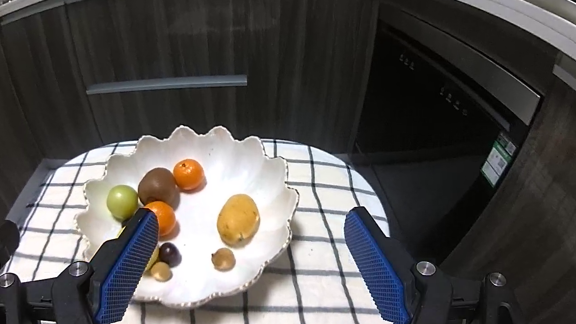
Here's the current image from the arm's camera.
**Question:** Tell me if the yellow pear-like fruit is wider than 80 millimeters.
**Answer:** No

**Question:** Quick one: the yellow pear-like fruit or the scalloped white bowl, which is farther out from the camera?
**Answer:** The scalloped white bowl

